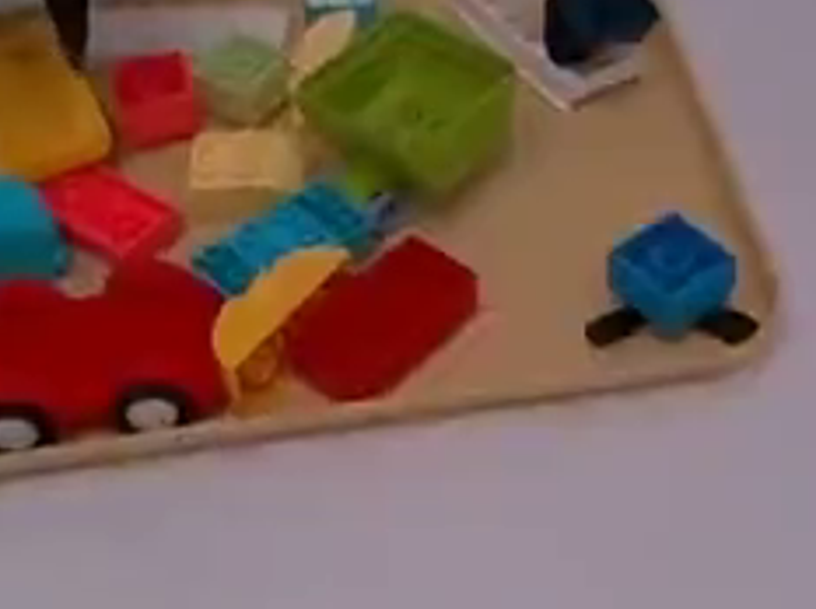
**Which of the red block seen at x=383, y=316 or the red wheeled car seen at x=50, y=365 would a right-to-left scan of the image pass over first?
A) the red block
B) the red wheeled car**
A

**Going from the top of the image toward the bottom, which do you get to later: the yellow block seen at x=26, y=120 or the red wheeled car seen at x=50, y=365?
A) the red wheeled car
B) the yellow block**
A

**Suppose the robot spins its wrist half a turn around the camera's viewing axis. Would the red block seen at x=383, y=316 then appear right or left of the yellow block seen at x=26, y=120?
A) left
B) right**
A

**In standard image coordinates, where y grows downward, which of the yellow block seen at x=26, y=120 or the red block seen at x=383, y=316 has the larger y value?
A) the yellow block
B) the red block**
B

